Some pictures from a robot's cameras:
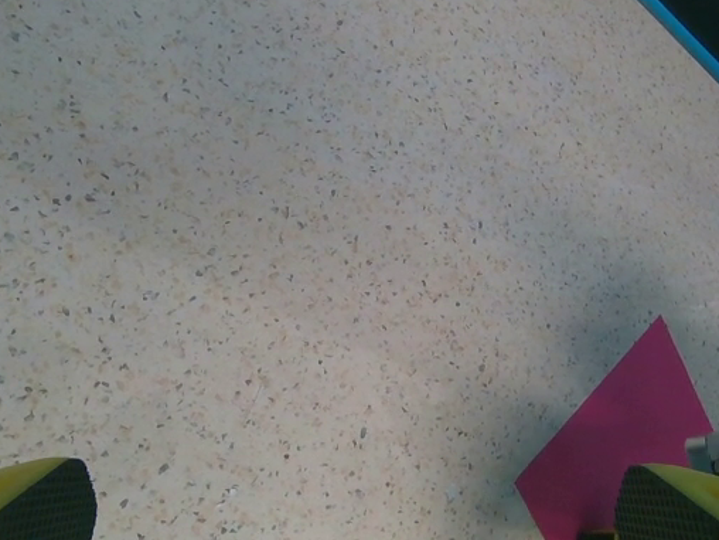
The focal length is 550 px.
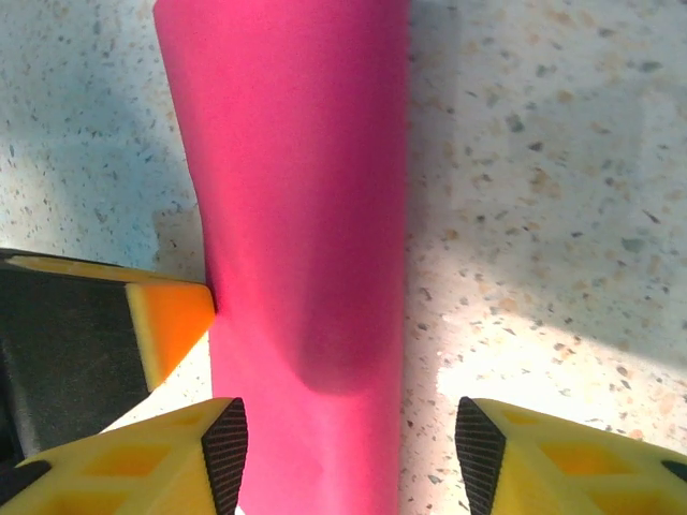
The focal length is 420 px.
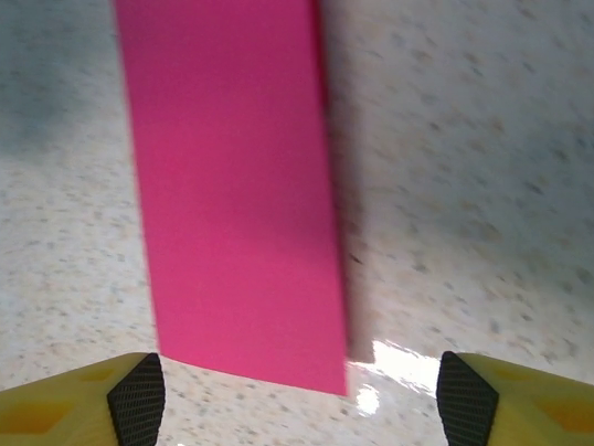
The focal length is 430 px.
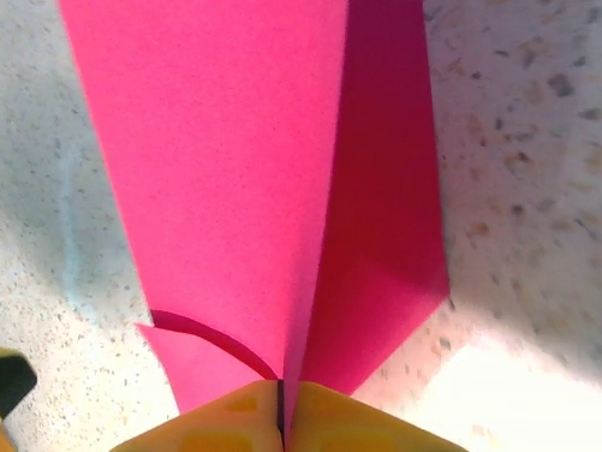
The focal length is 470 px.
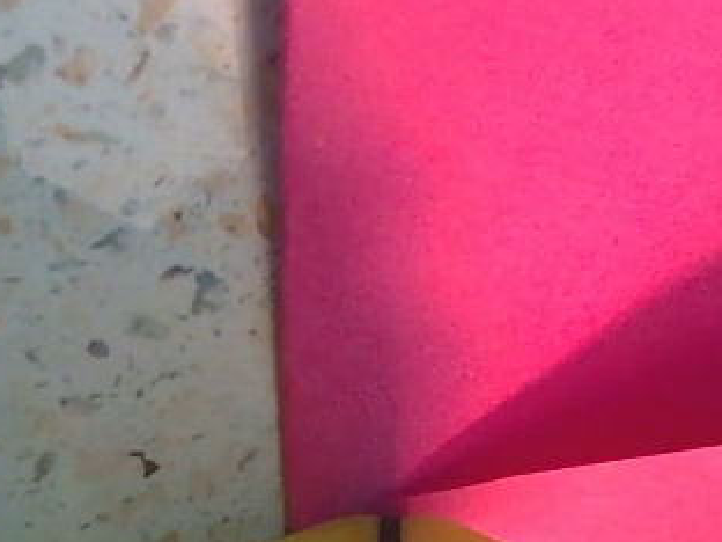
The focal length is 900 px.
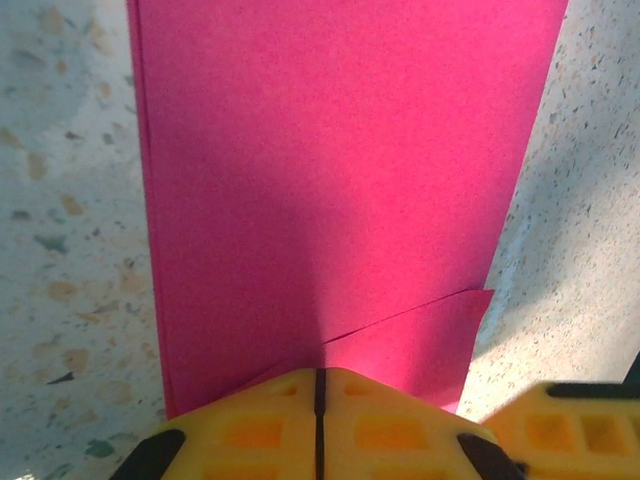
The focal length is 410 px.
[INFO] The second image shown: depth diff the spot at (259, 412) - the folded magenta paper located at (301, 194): 0.038 meters
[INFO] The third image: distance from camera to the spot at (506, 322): 0.122 meters
